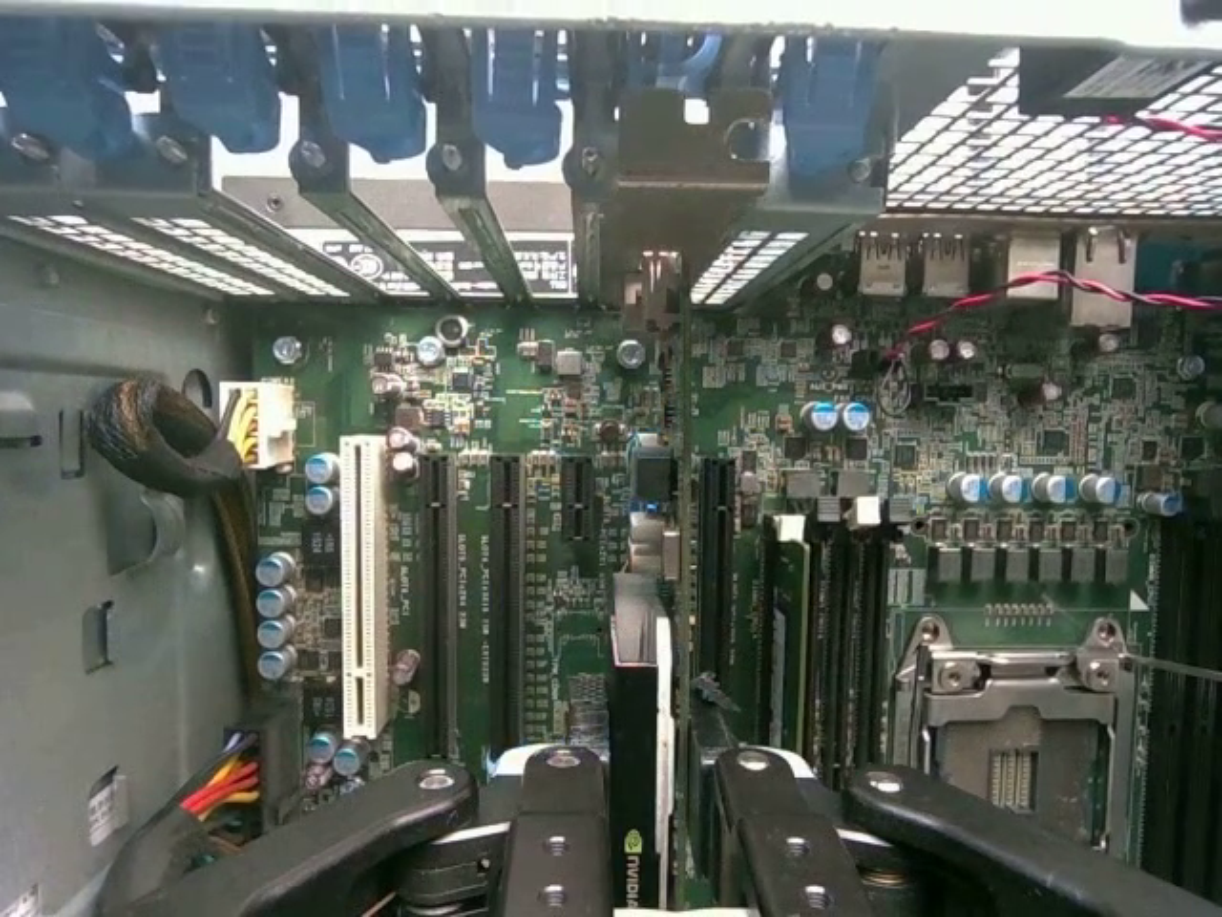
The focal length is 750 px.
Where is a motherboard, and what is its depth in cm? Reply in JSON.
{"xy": [573, 478], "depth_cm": 21.8}
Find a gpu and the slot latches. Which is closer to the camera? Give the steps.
Gpu: pixel (634, 717), depth ≈ 12.0 cm
Slot latches: pixel (382, 86), depth ≈ 9.6 cm
Depths: 9.6 < 12.0
Closer: slot latches
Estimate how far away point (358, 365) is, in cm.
21.9
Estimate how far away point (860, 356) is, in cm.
22.1
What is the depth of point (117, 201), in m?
0.113
